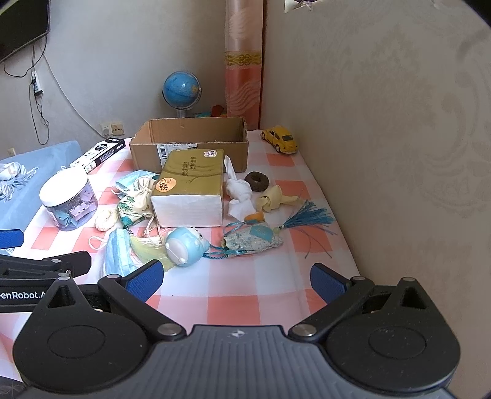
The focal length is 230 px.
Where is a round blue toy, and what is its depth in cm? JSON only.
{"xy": [185, 242], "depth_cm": 24.8}
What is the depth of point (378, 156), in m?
0.238
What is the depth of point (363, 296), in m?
0.070
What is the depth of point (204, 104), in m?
1.276
